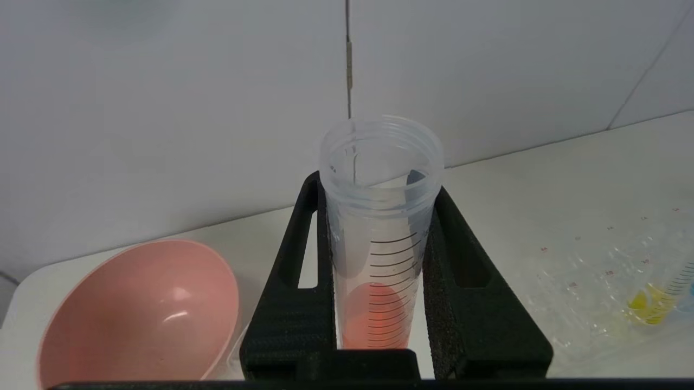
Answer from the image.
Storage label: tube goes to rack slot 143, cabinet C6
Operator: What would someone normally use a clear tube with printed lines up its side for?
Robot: It is normally used to hold and measure liquids.
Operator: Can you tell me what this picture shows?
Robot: A black gripper holds a clear tube with black lines and something reddish in its lower part, above a white surface with a pink bowl on the left and clear plastic with a bit of yellow on the right.
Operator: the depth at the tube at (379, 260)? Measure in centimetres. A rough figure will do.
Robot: 11
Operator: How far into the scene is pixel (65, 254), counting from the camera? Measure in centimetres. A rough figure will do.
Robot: 39
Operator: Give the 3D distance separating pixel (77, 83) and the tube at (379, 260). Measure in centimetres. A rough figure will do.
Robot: 29
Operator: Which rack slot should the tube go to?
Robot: The tube should go to rack slot 143.
